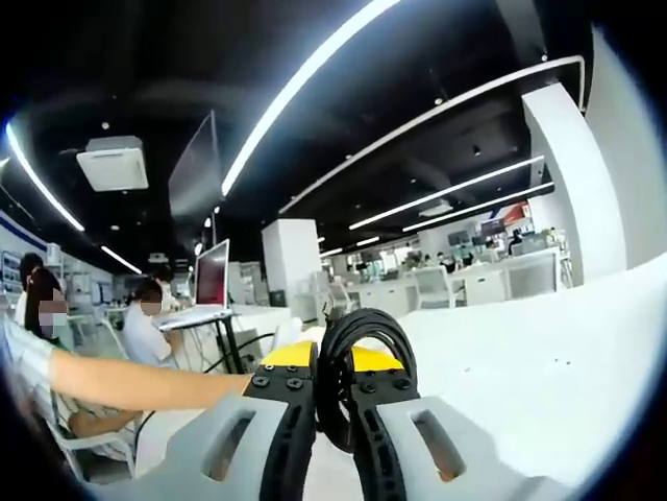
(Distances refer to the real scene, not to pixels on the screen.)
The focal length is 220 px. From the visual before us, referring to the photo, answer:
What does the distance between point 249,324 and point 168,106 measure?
2.48 metres

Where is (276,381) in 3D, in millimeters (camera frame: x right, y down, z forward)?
(-22, 52, 74)

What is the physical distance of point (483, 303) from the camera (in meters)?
1.74

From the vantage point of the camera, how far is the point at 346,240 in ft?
17.26

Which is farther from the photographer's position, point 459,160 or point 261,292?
point 261,292

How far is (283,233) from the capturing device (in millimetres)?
4700

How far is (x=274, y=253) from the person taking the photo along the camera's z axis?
4.75 meters

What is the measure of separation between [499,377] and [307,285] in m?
4.32

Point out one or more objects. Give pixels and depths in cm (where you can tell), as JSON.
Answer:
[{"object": "black coiled cord", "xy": [363, 339]}, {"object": "open laptop", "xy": [208, 280], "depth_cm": 76.1}]

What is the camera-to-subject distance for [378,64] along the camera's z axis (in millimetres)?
1556

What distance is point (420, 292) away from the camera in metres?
2.35

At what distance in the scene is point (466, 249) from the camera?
424.4 cm

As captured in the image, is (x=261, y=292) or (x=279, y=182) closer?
(x=279, y=182)

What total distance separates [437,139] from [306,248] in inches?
133.21

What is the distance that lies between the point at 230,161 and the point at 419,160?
2987 millimetres

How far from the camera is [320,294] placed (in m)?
3.92

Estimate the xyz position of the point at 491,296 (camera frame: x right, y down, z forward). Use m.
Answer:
(1.535, 0.461, 1.673)

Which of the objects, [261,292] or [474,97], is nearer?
[474,97]
